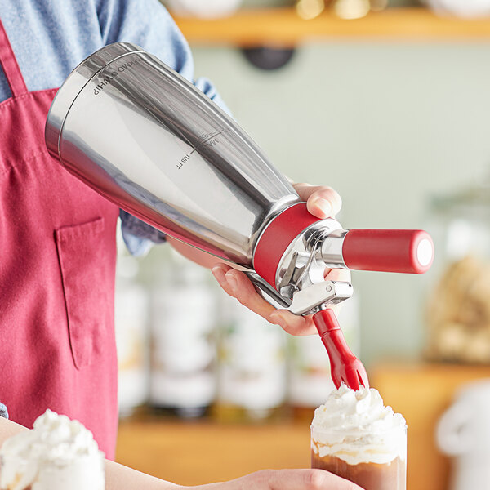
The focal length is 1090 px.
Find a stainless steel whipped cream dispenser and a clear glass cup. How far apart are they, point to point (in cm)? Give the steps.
Stainless steel whipped cream dispenser: pixel (209, 180), depth ≈ 82.8 cm
Clear glass cup: pixel (363, 456), depth ≈ 78.3 cm
Offset in the image plane ≈ 23.1 cm
Depth offset = 82.8 - 78.3 = 4.5 cm
Straight-line distance = √(offset in the image plane² + depth offset²) = √(23.1² + 4.5²) = 23.5 cm
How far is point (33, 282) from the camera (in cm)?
97.3
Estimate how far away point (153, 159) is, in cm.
84.1
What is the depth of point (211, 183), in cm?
82.7
